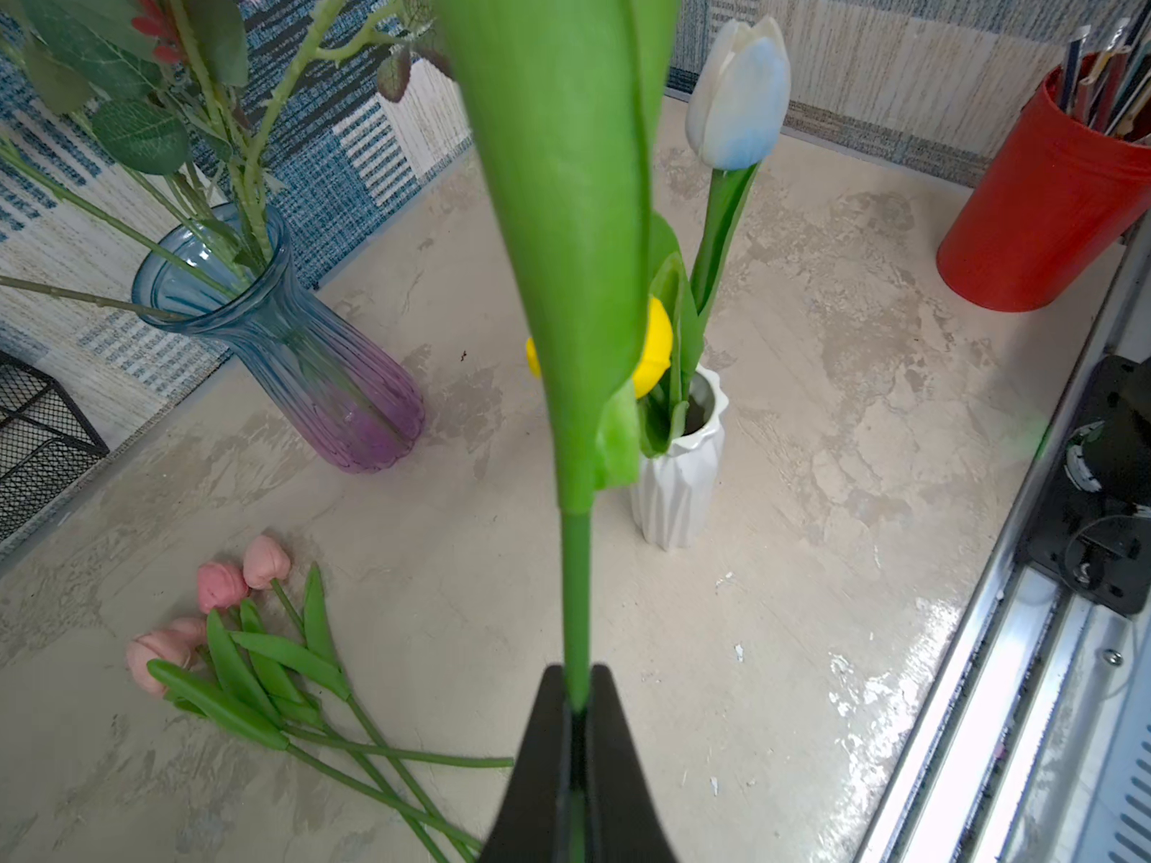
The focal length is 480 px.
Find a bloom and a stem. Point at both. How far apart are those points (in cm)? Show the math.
Bloom: pixel (739, 103), depth ≈ 17.1 cm
Stem: pixel (341, 777), depth ≈ 35.7 cm
Offset in the image plane ≈ 42.4 cm
Depth offset = 35.7 - 17.1 = 18.6 cm
Total distance = sqrt(offset in the image plane^2 + depth offset^2) = sqrt(42.4^2 + 18.6^2) = 46.3 cm
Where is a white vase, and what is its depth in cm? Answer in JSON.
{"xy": [672, 492], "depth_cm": 28.7}
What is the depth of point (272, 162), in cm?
53.6
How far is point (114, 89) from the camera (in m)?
0.21
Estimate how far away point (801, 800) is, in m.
0.31
